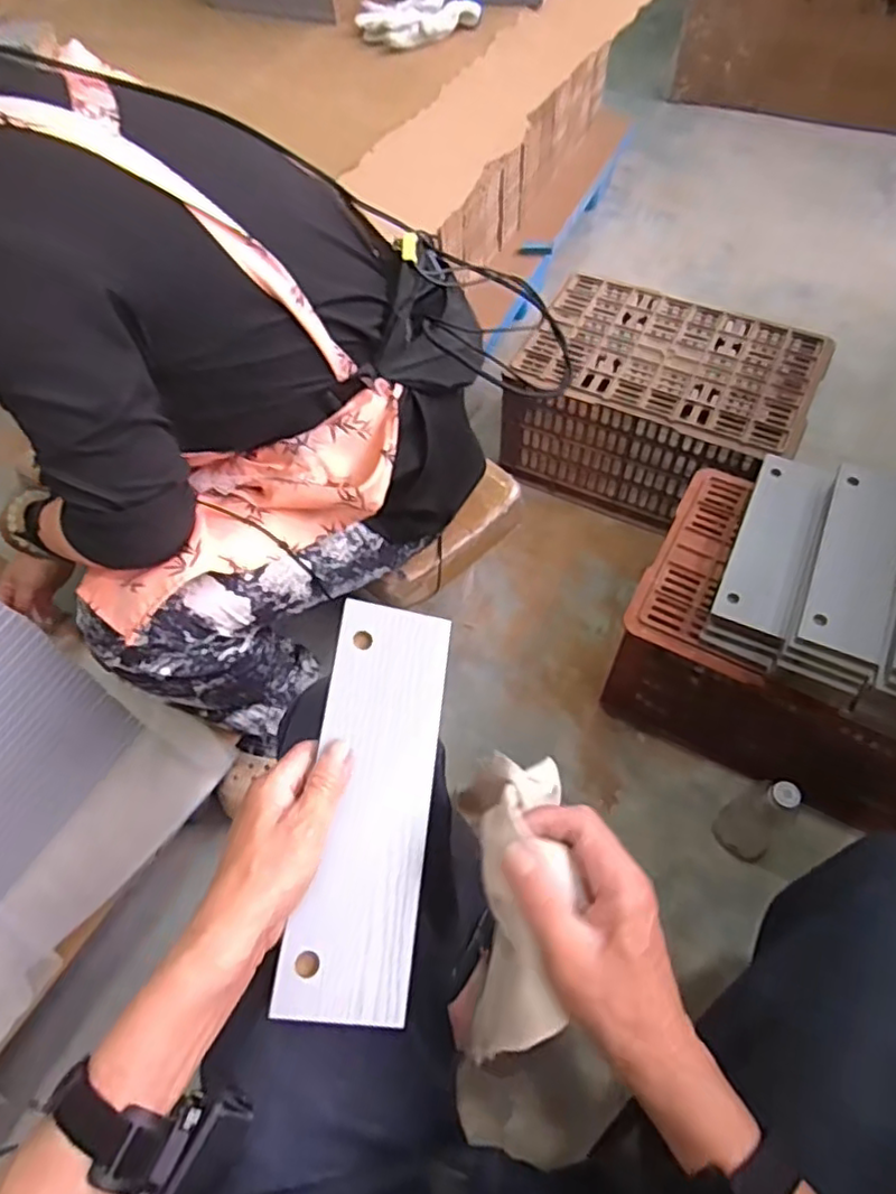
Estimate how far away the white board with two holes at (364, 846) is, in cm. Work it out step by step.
Endpoints: (403, 610), (336, 1024)
Real size: about 28.4 cm
Size in pixels = sqrt((403 - 336)^2 + (1024 - 610)^2) = 419 px
Focal length: about 680 px
Distance = focal length * real size / size in pixels = 680 * 28.4 / 419 = 46.1 cm
